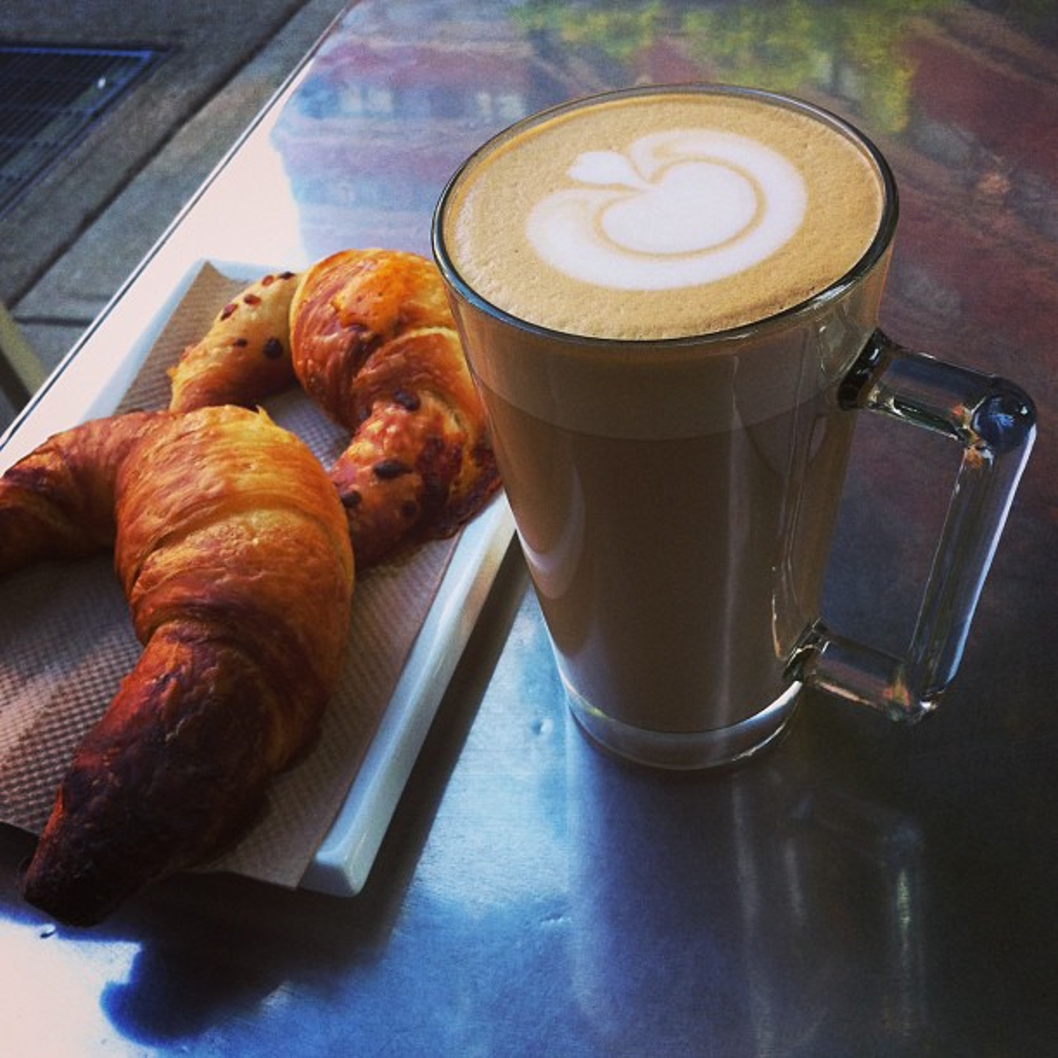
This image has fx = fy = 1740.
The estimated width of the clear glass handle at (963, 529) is 4.0 cm.
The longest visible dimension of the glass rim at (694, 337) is 8.6 cm.
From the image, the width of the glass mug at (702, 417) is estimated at 13.0 cm.
